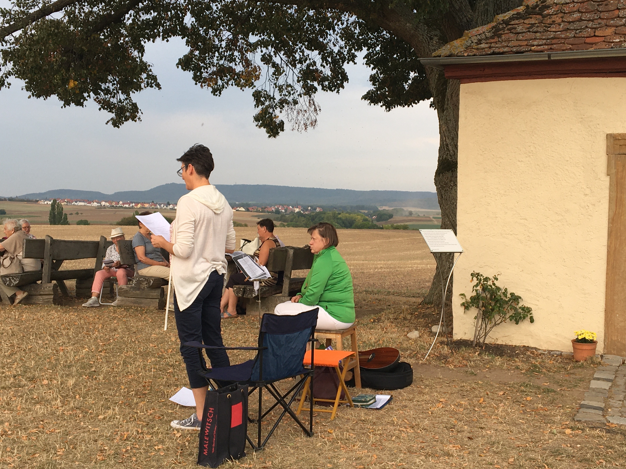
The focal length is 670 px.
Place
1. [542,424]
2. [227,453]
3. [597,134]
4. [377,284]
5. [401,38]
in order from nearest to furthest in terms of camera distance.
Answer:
[227,453] → [542,424] → [597,134] → [401,38] → [377,284]

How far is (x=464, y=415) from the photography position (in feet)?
18.4

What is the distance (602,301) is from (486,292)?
4.22ft

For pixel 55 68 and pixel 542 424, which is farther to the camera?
pixel 55 68

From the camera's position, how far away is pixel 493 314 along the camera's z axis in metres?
7.97

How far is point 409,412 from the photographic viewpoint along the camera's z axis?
18.6 feet

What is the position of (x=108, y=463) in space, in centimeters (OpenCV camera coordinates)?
(-135, 151, 443)

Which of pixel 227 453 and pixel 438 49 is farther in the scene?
pixel 438 49

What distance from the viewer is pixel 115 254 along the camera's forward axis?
11.7m

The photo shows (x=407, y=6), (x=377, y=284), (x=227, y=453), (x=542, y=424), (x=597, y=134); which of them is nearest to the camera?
(x=227, y=453)

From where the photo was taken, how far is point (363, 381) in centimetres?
644

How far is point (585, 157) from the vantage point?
25.1 feet

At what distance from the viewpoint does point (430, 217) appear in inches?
2715

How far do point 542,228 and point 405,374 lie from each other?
8.88 ft

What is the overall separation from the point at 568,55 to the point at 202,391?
5.34 meters

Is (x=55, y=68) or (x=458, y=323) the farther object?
(x=55, y=68)

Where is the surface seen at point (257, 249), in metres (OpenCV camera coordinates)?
(-0.89, 0.24, 10.85)

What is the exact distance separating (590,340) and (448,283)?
8.52 feet

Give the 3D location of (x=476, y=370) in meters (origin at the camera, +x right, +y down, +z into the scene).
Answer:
(1.77, 1.47, 7.25)

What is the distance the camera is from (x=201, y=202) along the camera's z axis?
481 cm

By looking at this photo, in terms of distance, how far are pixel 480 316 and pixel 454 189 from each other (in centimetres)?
272

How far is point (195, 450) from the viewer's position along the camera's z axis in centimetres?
471

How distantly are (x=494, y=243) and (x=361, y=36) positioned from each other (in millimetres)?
7288
